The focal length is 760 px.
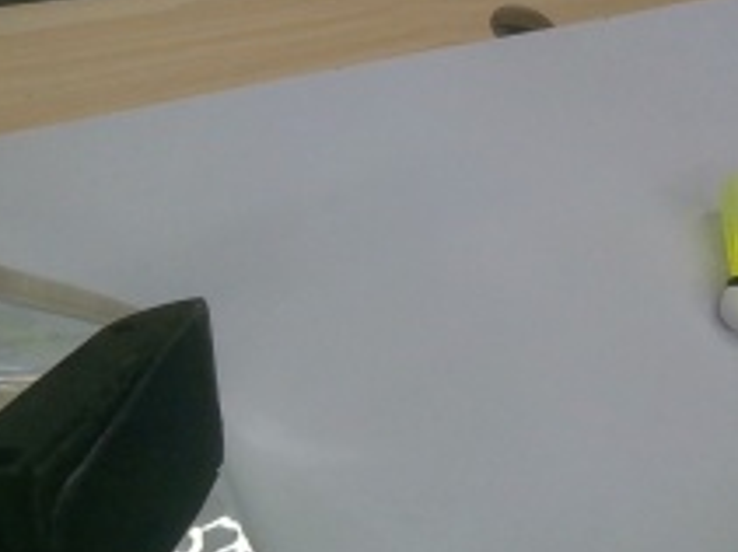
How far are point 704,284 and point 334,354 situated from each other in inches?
8.19

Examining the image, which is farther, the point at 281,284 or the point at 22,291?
the point at 281,284

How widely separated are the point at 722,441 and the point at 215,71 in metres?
0.331

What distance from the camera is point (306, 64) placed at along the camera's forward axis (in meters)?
0.449

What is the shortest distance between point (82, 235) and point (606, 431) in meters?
0.248

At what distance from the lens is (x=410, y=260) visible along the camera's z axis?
14.42 inches

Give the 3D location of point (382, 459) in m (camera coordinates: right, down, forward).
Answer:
(0.006, 0.076, 0.313)

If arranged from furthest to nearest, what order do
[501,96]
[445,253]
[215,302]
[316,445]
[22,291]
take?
[501,96]
[445,253]
[215,302]
[316,445]
[22,291]

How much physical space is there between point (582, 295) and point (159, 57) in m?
0.262

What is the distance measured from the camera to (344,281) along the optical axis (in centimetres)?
35.3

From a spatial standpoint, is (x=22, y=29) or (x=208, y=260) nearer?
(x=208, y=260)

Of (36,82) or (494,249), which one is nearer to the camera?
(494,249)

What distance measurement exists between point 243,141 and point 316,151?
0.118ft

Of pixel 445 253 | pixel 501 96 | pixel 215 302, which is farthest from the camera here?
pixel 501 96

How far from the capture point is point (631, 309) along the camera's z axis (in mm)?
376

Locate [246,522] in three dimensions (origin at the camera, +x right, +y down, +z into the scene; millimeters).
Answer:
(-45, 93, 292)

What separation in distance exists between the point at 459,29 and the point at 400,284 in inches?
8.60

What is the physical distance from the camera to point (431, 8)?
0.497 m

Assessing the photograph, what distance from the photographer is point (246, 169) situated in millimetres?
375

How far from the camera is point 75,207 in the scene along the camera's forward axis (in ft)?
1.140

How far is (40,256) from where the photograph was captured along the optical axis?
1.091 feet

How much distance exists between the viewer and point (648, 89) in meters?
0.466

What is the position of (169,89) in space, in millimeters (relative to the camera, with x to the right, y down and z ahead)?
(-105, -100, 420)
